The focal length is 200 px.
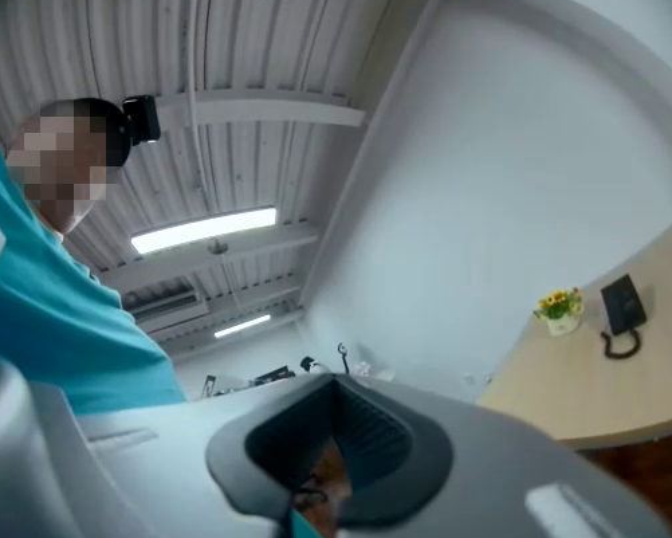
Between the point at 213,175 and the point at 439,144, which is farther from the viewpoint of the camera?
the point at 213,175

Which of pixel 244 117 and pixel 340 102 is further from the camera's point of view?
pixel 340 102

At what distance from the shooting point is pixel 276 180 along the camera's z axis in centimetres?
189.9

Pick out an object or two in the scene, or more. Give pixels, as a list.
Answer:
- telephone (625, 305)

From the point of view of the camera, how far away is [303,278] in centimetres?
348.5

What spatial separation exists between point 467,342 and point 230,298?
3.318 meters

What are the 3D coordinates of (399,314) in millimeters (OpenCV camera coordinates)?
(612, 439, 1883)

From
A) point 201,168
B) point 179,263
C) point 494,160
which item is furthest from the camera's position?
point 179,263

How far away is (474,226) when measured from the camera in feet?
3.631

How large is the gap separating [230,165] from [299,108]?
2.525 ft

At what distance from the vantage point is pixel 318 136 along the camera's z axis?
1693 mm

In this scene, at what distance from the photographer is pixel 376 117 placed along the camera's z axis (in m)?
1.364

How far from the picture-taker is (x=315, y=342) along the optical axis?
4.065 m

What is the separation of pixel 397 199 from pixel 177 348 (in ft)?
13.810

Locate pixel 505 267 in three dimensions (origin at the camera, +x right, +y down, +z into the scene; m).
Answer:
(0.994, -0.018, 0.995)

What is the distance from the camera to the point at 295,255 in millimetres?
3158

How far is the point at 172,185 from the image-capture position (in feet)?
4.467

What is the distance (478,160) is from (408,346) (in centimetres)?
167.3
